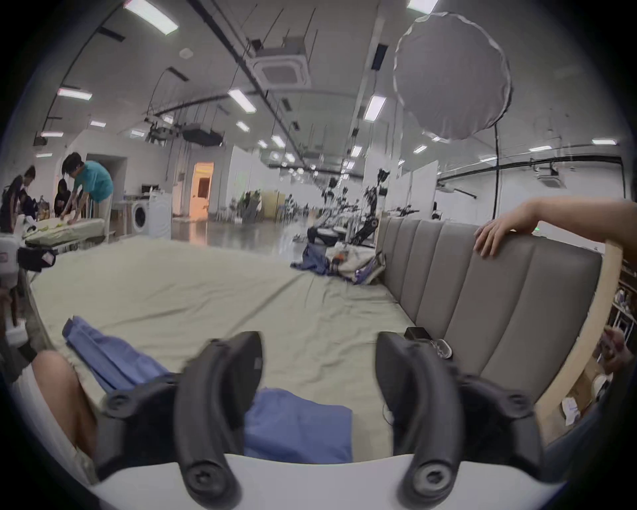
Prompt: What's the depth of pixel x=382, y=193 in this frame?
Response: The depth is 2.360 m.

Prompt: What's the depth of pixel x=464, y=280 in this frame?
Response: The depth is 0.371 m.

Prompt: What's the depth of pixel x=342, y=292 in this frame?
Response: The depth is 0.783 m.

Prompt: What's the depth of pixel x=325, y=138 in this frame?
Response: The depth is 6.950 m.

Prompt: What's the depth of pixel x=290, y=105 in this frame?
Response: The depth is 5.892 m.

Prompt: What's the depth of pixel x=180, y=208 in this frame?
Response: The depth is 6.269 m.

